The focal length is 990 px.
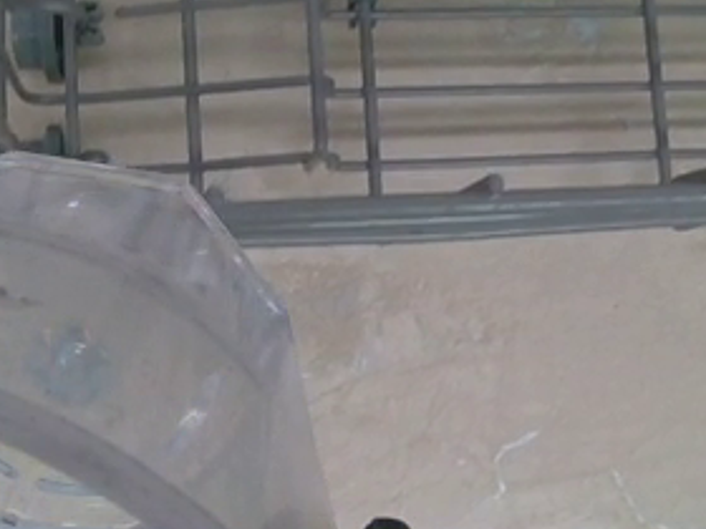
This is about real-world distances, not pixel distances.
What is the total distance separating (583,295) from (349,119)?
0.11 meters

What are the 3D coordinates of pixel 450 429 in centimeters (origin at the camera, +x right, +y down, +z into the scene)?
(3.6, 6.1, 37.2)

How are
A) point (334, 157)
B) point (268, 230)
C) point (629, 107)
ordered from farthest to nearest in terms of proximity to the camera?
point (629, 107), point (334, 157), point (268, 230)

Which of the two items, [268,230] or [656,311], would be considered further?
[656,311]

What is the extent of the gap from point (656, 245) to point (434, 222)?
204 mm

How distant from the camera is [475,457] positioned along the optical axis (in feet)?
1.23

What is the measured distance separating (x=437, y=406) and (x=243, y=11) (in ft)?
0.55

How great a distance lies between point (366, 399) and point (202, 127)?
0.12 m

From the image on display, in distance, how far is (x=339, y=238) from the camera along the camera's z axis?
0.22 meters

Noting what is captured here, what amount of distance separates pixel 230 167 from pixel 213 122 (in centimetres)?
1.8

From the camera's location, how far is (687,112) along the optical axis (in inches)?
15.81

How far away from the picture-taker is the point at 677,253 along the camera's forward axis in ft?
1.30

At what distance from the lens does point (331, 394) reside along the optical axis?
36.6 centimetres

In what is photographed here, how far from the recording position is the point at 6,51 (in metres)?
0.35

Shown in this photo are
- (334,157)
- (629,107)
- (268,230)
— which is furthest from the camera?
(629,107)

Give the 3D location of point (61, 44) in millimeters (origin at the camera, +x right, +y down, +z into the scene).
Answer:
(-104, -79, 346)

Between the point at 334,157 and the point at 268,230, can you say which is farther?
the point at 334,157

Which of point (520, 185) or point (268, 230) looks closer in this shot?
point (268, 230)

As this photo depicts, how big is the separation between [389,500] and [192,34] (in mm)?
189

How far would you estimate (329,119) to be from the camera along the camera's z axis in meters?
0.38

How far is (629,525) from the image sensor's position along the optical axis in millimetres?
381

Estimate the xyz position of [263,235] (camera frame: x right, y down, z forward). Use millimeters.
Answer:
(-20, -6, 214)

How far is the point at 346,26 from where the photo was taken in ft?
1.25
